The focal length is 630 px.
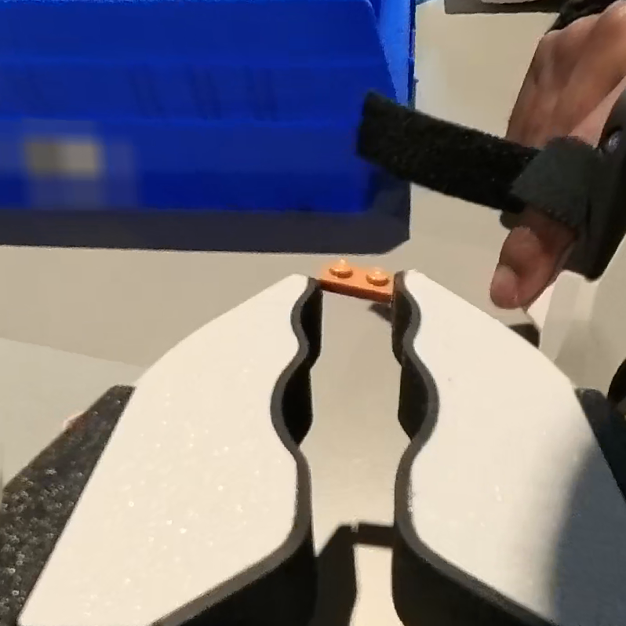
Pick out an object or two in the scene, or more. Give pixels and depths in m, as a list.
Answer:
- small orange plate [358,283]: 0.137 m

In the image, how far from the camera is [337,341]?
0.811ft

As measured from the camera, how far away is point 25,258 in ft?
0.972

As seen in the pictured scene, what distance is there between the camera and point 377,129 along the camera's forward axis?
0.198 metres

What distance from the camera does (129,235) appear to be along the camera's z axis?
301 millimetres

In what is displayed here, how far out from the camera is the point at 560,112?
0.214m

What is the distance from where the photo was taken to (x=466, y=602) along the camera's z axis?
6.4 centimetres

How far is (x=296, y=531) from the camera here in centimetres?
7.1

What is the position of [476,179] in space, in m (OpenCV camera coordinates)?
(0.052, -0.042, 0.197)

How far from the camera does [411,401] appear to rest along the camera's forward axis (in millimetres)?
101
